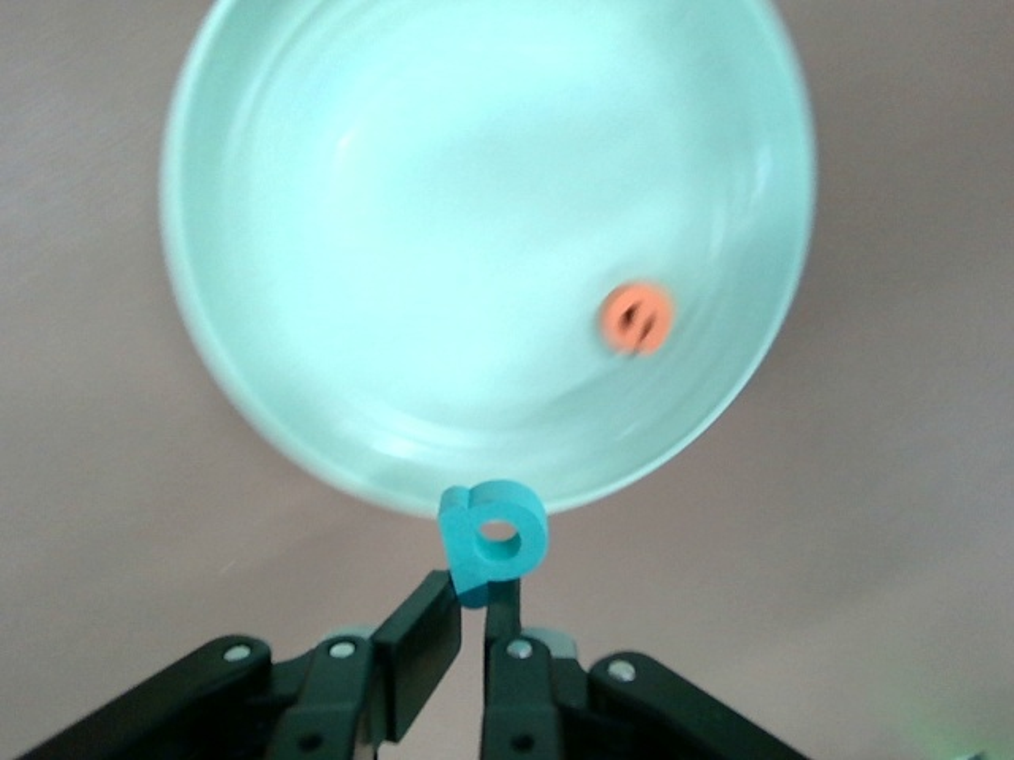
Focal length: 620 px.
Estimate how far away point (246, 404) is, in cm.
19.7
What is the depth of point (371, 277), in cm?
20.6
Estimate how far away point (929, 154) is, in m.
0.221
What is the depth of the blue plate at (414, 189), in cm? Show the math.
True size ≈ 19.7 cm
Opposite edges: (168, 258), (804, 258)
Size in the image = 804 - 168 = 636 px
Distance = focal length × true size / size in the image = 620 × 19.7 / 636 = 19.2 cm
